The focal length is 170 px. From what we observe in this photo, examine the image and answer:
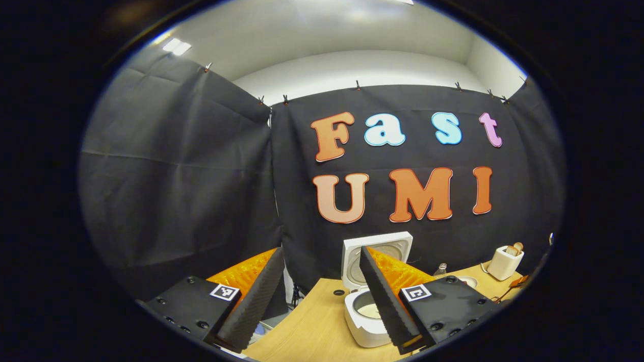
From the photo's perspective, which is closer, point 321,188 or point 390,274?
point 390,274

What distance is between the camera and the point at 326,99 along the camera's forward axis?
0.99 metres

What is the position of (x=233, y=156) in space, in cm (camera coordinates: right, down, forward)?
(-45.4, -14.1, 74.0)

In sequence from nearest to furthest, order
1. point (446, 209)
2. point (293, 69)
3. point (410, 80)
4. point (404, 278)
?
point (404, 278) < point (446, 209) < point (410, 80) < point (293, 69)

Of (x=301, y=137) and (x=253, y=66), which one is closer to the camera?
(x=301, y=137)

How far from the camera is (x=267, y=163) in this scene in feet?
3.36

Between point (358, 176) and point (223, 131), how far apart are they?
76.3 centimetres

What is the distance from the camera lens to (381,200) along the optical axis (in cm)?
80.1

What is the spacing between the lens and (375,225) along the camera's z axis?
2.646ft

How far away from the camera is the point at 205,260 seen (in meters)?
0.46

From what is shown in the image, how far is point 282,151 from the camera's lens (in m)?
1.07

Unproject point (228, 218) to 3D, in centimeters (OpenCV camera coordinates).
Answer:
(-42.8, 19.8, 64.3)

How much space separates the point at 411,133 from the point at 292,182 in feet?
2.59

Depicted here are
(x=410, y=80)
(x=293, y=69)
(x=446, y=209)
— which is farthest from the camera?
(x=293, y=69)

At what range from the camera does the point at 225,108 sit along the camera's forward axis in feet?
2.25

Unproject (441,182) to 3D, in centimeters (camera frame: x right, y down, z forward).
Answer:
(60.3, 0.7, 66.1)

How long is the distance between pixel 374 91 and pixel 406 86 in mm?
230

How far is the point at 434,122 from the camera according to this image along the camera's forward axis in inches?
27.49

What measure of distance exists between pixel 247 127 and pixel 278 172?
0.39 meters

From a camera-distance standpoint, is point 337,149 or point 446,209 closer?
point 446,209

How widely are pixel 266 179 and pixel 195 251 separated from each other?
2.184 ft

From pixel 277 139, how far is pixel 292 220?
0.64 meters

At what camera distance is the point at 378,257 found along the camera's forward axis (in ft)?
0.39
